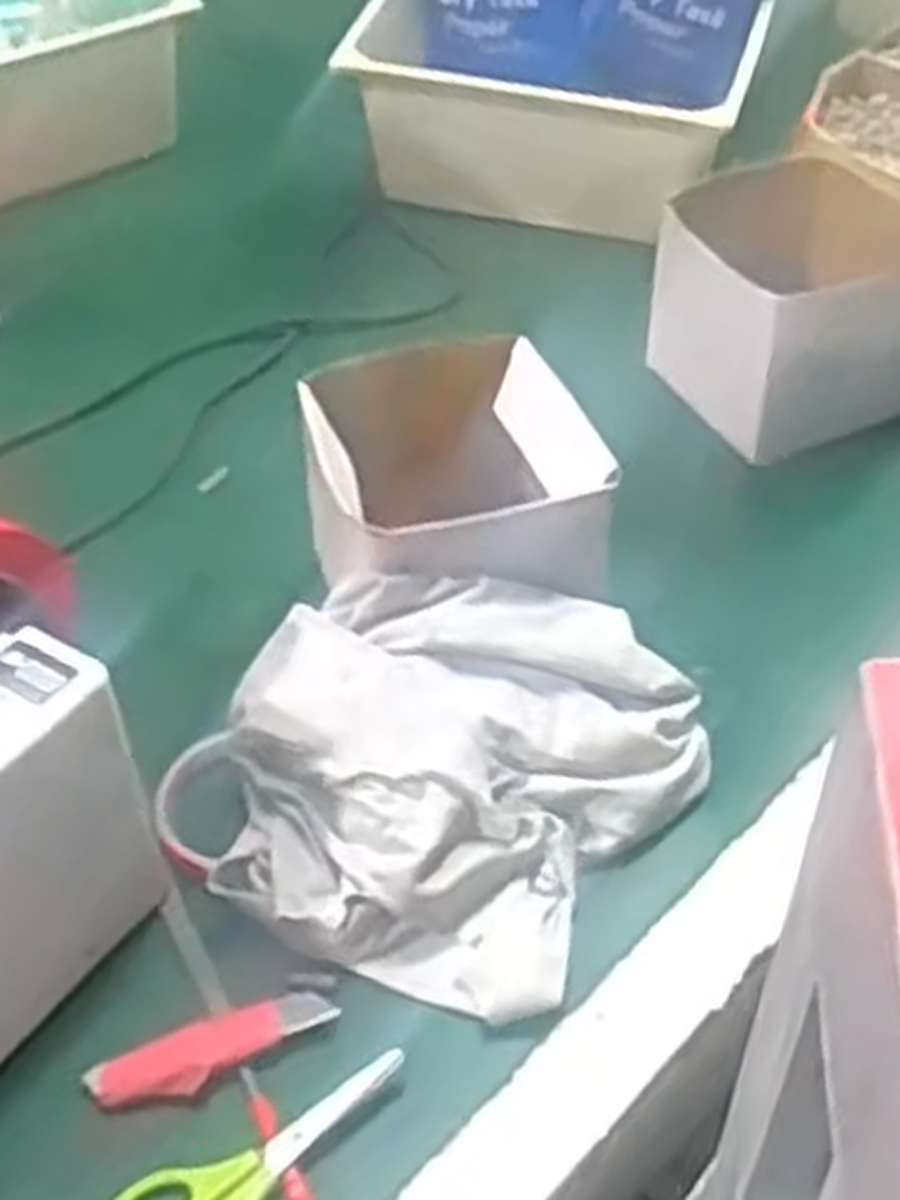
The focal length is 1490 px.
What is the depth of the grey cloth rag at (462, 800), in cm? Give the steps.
Edges: (233, 758), (711, 758)
True span parallel to the image plane ≈ 22.0 cm
Apparent span = 711 − 233 = 478 px
Distance from the camera = focal length × true span / apparent span = 1490 × 22.0 / 478 = 68.6 cm
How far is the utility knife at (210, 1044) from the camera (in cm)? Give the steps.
Edges: (93, 1101), (327, 997)
True span parallel to the image plane ≈ 10.7 cm
Apparent span = √((327 − 93)² + (1101 − 997)²) = 256 px
Distance from the camera = focal length × true span / apparent span = 1490 × 10.7 / 256 = 62.3 cm
